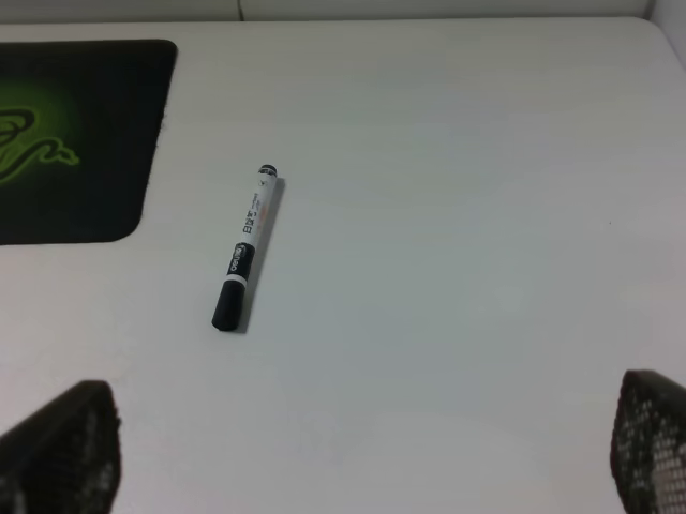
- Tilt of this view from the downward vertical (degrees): 38°
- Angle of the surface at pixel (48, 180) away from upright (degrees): 88°
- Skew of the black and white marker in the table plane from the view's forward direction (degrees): 10°
